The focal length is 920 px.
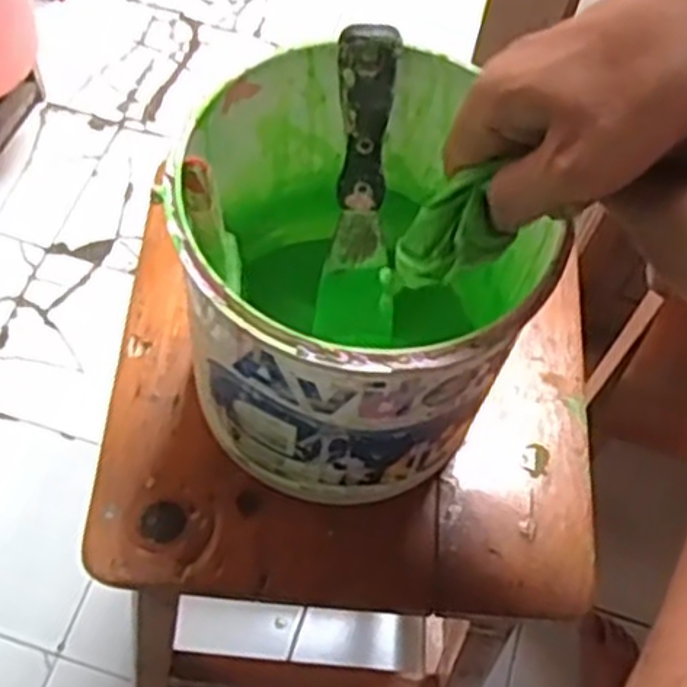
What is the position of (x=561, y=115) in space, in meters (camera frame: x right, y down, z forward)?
(0.072, -0.075, 0.304)

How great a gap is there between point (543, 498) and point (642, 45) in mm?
312

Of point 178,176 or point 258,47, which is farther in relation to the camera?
point 258,47

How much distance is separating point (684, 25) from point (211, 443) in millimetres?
352

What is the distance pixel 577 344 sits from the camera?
587 mm

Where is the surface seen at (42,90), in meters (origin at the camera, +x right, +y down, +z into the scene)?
(-0.579, -0.486, 1.759)

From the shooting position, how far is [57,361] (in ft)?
4.842

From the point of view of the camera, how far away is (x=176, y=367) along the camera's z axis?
0.556 meters

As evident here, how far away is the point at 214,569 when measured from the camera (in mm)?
501

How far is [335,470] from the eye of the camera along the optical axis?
1.574 ft

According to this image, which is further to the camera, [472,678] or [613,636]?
[613,636]

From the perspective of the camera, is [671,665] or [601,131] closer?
[671,665]

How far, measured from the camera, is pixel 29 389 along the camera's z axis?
1.446 m

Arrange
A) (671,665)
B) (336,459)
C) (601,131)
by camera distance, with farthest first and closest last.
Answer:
1. (336,459)
2. (601,131)
3. (671,665)

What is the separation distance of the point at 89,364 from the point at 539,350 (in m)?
1.037

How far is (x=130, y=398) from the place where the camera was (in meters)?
0.547

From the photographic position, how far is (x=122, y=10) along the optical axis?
1.913 m

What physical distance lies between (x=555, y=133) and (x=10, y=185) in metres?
1.533

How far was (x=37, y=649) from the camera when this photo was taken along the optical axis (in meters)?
1.246

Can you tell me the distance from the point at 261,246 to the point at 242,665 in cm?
43.5

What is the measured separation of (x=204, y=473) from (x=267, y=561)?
0.207 feet

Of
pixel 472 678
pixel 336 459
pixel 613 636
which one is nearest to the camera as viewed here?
pixel 336 459

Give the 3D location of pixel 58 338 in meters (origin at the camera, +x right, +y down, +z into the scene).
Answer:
(-0.468, -0.008, 1.502)
